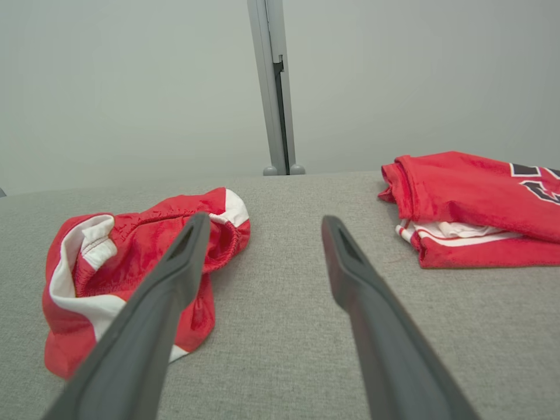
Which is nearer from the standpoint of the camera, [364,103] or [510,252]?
[510,252]

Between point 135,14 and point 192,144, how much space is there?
304 millimetres

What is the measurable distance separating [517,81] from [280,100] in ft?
1.602

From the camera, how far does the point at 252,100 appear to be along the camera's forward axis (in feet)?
2.166

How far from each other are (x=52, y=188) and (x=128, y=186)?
2.054 feet

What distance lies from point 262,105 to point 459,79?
416 millimetres

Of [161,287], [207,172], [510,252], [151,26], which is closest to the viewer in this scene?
[161,287]

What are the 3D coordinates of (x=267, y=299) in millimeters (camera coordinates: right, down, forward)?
(-11, 76, 243)

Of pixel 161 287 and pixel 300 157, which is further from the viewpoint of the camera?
pixel 300 157

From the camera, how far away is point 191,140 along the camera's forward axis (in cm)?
73.6

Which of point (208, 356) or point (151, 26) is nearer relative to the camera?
point (208, 356)

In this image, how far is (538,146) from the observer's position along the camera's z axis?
64.0 centimetres

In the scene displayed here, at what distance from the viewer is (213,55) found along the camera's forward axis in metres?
0.613

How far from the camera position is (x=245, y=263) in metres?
0.280

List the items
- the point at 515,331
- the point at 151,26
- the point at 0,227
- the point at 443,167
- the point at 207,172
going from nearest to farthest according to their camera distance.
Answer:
the point at 515,331 < the point at 443,167 < the point at 0,227 < the point at 151,26 < the point at 207,172

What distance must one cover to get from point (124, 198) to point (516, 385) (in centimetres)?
49.9

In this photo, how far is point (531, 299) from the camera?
0.724 ft

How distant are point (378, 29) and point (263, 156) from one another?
1.205 ft

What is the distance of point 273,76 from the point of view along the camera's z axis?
0.635m

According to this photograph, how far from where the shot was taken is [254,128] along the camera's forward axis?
69.8cm

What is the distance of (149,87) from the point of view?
2.199ft

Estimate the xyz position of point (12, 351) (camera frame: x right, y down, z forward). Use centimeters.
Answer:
(-22.9, 12.2, 22.8)

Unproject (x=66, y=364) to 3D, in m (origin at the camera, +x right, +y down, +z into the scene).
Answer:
(-0.146, 0.106, 0.186)
